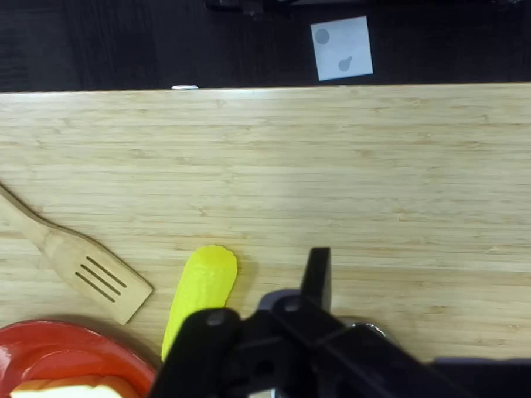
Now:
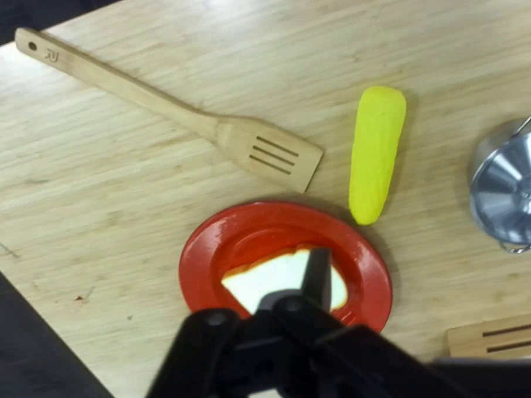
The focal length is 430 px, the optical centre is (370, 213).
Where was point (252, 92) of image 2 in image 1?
[94, 213]
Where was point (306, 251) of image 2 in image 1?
[107, 388]
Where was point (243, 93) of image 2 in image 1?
[85, 211]
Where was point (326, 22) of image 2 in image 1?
[180, 173]
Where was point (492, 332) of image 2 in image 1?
out of view
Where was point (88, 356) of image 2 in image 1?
out of view
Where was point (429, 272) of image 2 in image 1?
out of view
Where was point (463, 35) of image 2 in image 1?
[309, 224]
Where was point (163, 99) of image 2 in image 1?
[0, 193]
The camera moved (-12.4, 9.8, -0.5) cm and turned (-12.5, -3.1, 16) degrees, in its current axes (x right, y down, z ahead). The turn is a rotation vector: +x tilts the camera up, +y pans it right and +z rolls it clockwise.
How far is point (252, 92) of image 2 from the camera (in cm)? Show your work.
In image 1: (94, 213)
Lens distortion: small
Corrected for the turn = (94, 213) rotated by (12.5, 3.1, -16) degrees = (122, 192)
Parallax in x = 122 − 252 = -130 px
Pixels from centre = 122 − 370 = -248 px
Depth = (focal length × move right − pixels from centre × move ahead) / parallax = (430 × (-12.4) − (-248) × (-0.5)) / (-130) = (-5332 − 124) / (-130) = -5456 / (-130) = 42.0 cm
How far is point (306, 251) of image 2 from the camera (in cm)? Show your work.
In image 1: (107, 388)
Lens distortion: small
Corrected for the turn = (107, 388) rotated by (12.5, 3.1, -16) degrees = (195, 339)
Parallax in x = 195 − 306 = -111 px
Pixels from centre = 195 − 370 = -175 px
Depth = (focal length × move right − pixels from centre × move ahead) / parallax = (430 × (-12.4) − (-175) × (-0.5)) / (-111) = (-5332 − 87.5) / (-111) = -5419.5 / (-111) = 48.8 cm
